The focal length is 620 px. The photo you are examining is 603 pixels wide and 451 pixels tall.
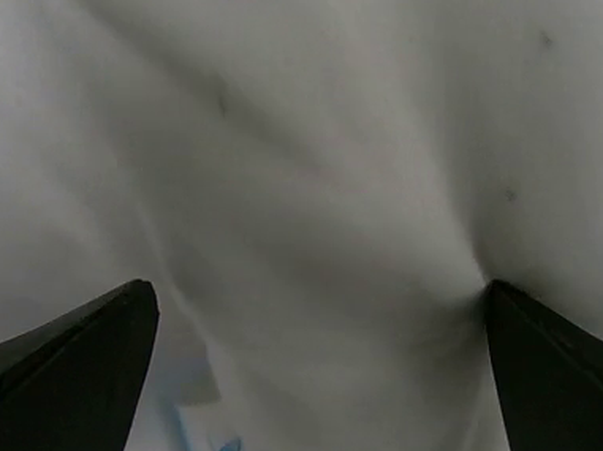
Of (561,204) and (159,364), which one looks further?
(159,364)

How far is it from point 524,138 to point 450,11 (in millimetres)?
35

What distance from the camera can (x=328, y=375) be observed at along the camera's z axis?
0.572 ft

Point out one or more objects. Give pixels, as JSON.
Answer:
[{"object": "blue tag", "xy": [209, 448]}]

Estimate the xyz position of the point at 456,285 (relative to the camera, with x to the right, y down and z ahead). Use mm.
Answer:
(40, 15, 157)

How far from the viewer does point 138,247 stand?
0.216 metres

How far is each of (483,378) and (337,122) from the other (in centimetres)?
8.0

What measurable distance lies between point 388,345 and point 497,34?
0.278 feet

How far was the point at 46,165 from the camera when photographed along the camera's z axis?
0.201 meters

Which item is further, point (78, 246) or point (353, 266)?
point (78, 246)

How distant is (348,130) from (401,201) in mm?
22

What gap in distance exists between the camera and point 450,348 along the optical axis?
0.165 metres

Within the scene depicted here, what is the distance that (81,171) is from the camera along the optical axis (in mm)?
204

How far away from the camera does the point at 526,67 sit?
145mm

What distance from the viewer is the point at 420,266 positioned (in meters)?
0.156

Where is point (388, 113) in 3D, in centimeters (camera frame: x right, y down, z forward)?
(2.1, -2.7, 14.9)

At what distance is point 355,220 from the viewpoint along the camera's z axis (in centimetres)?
15.5

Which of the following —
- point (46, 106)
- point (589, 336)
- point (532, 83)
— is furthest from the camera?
point (46, 106)
